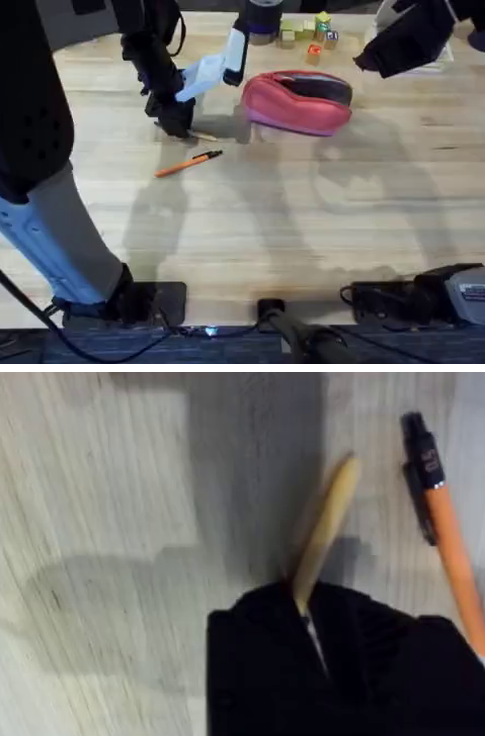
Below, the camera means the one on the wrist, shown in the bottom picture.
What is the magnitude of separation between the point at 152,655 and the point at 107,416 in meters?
0.125

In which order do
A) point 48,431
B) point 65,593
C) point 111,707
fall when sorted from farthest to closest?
point 111,707
point 65,593
point 48,431

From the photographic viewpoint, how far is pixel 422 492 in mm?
192

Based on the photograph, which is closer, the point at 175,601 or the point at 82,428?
the point at 82,428

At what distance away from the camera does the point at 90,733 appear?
0.234 metres

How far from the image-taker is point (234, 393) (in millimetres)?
168

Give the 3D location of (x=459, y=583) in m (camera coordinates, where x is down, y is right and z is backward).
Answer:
(0.015, 0.109, -0.214)

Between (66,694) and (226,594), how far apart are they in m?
0.110

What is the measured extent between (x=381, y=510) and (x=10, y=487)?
0.562 feet

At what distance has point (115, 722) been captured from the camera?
233 millimetres

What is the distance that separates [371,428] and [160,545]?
0.108 meters

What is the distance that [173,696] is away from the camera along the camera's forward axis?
23.1cm

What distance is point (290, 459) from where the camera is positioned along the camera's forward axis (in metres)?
0.183

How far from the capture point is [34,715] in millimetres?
223

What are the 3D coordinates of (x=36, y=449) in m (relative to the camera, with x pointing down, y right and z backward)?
(-0.044, -0.087, -0.165)

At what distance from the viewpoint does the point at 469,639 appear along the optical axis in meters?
0.235

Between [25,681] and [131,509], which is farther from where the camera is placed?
[25,681]

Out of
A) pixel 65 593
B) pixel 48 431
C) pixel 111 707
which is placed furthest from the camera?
pixel 111 707

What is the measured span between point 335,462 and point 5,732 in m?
0.237

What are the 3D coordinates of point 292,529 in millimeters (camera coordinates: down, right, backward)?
(-12, 24, -197)

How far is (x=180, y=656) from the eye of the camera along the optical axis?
8.63 inches

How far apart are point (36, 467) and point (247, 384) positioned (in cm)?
9.6

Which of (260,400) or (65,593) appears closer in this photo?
(260,400)
